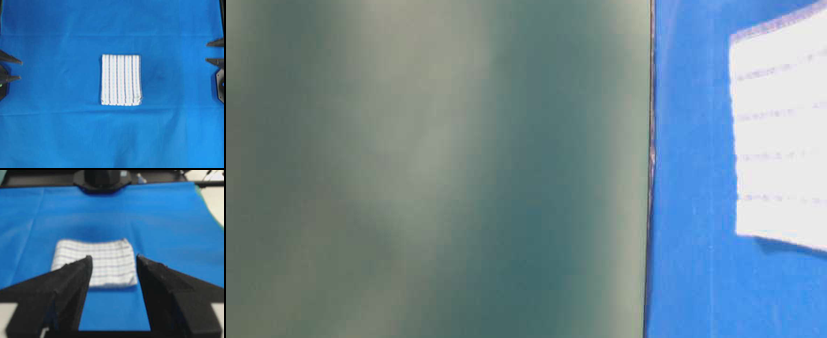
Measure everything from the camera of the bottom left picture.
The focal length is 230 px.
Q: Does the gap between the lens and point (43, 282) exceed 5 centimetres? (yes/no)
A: yes
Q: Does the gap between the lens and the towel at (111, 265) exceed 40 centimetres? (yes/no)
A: yes
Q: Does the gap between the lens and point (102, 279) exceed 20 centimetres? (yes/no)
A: yes
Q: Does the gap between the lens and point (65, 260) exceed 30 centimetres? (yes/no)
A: yes
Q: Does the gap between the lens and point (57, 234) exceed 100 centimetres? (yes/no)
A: no
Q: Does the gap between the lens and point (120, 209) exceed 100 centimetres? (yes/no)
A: no
